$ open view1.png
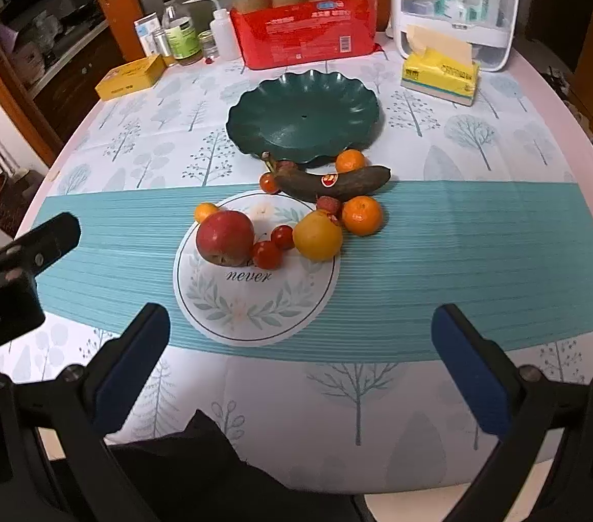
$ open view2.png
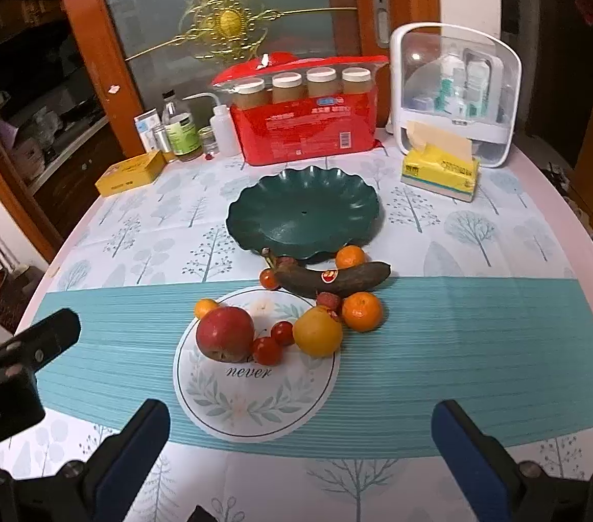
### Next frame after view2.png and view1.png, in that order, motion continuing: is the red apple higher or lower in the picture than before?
Higher

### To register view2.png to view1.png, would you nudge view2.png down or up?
Up

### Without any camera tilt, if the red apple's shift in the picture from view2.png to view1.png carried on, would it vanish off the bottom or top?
Top

